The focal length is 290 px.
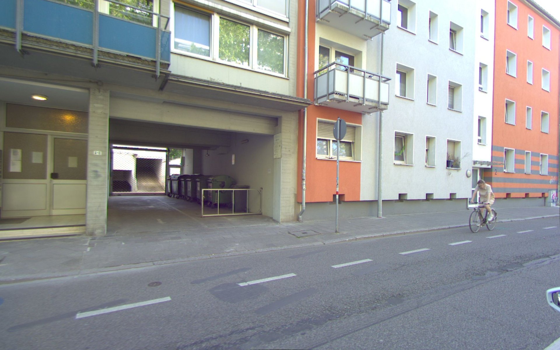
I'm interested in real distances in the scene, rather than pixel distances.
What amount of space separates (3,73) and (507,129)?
73.0 feet

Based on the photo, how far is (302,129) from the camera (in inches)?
371

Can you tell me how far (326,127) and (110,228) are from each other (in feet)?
24.5

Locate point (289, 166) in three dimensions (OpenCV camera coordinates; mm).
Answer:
(231, -320, 9534)

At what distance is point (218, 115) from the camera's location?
887 cm

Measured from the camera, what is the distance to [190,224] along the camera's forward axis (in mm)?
8251

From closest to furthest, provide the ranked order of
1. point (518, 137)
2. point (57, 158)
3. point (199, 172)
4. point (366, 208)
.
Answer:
point (57, 158), point (366, 208), point (199, 172), point (518, 137)

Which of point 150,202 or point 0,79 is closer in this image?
point 0,79

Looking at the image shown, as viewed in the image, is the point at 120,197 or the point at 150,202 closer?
the point at 150,202

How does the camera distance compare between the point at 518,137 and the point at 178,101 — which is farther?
the point at 518,137

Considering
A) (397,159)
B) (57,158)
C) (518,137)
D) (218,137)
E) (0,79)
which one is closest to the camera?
(0,79)

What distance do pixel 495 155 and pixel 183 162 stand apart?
1979 cm

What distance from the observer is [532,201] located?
19.5m

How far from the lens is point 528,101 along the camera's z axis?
18.6m

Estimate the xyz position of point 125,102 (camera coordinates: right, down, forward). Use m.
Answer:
(-4.13, -1.88, 7.57)

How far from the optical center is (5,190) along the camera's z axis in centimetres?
785

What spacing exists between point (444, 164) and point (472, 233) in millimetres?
6272

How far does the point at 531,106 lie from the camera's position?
1881cm

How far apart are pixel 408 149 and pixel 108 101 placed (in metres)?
11.3

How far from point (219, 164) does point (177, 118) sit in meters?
7.01

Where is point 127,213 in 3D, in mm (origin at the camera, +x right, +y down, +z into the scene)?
(-5267, 1205, 9810)

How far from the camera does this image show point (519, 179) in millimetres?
18058

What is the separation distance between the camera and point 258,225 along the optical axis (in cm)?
858
